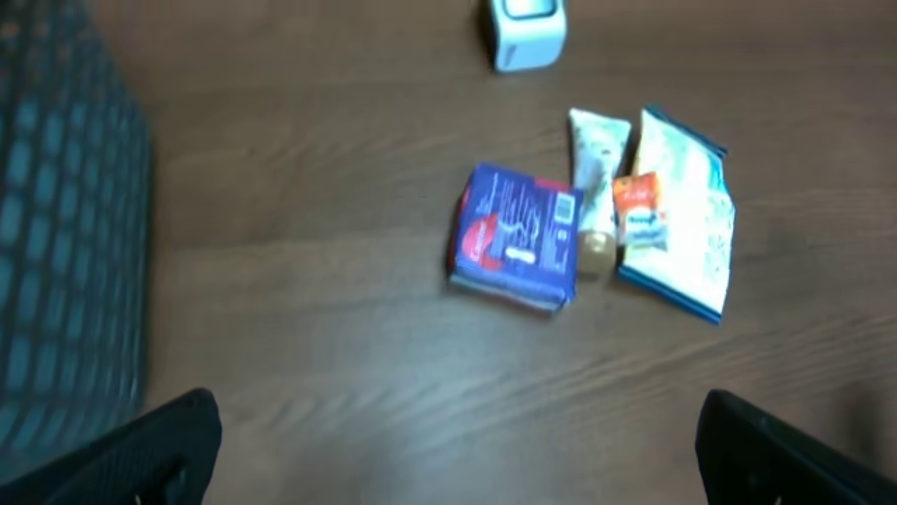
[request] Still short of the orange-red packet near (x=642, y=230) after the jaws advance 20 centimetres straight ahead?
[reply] yes
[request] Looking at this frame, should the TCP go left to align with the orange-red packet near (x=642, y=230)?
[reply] no
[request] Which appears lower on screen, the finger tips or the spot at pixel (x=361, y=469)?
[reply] the spot at pixel (x=361, y=469)
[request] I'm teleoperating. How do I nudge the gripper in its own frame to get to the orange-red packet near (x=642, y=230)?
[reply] 19.2 centimetres right, 10.8 centimetres down, 34.8 centimetres forward
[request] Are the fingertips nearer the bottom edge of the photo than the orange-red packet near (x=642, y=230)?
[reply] yes
